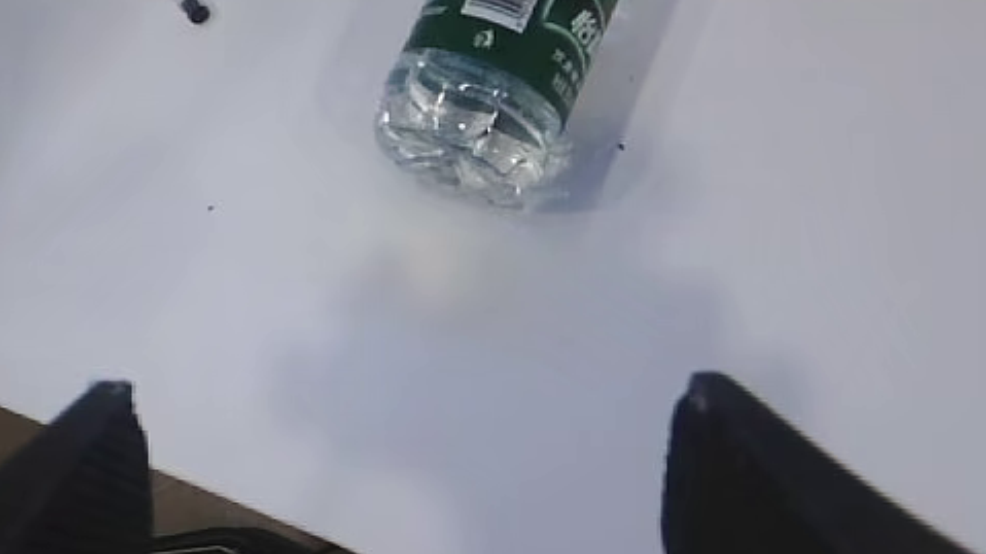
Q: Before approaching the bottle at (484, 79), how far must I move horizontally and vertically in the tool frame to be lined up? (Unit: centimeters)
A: Shift 3.0 cm to the right and 2.4 cm down.
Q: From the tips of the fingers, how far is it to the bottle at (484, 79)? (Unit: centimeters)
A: It measures 20.3 cm.
